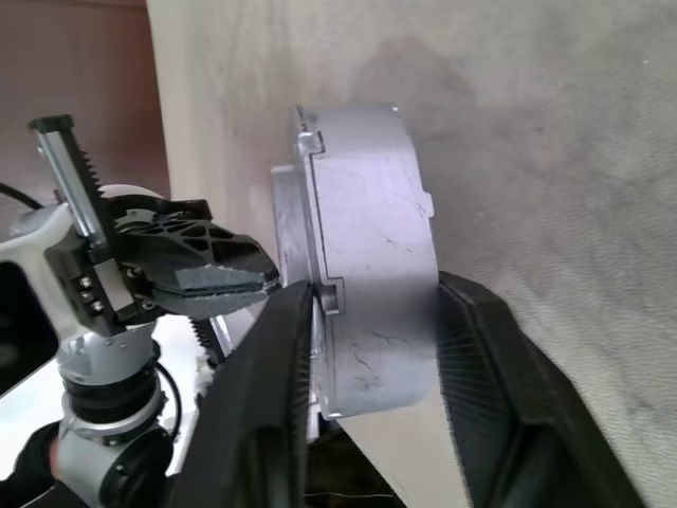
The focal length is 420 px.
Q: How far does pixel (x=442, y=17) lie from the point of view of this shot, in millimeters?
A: The camera is 130mm from pixel (x=442, y=17).
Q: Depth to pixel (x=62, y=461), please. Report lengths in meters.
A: That's 0.295m.
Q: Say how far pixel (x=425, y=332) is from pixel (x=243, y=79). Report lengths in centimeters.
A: It comes to 23.6cm.
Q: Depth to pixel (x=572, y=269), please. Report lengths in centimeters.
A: It's 10.6cm away.
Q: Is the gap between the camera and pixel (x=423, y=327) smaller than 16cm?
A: yes
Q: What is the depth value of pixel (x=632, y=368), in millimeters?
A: Maybe 98mm.
